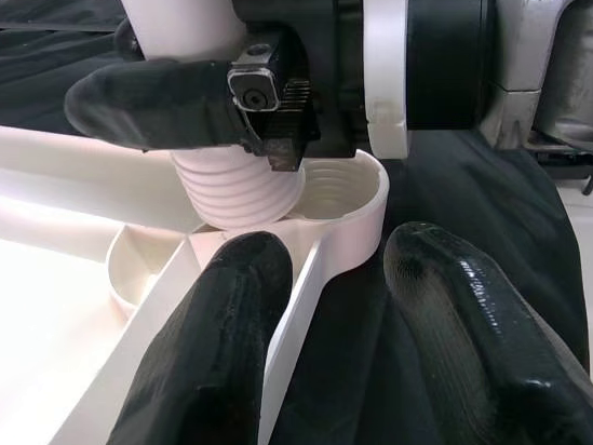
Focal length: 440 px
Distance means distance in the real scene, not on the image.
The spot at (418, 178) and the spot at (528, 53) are 17 centimeters apart.
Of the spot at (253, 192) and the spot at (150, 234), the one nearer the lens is the spot at (253, 192).
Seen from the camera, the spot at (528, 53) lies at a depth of 10 centimeters.
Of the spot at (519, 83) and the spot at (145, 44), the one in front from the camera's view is the spot at (519, 83).
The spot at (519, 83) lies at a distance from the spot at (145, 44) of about 10 centimeters.
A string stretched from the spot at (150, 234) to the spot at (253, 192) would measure 7 centimeters.
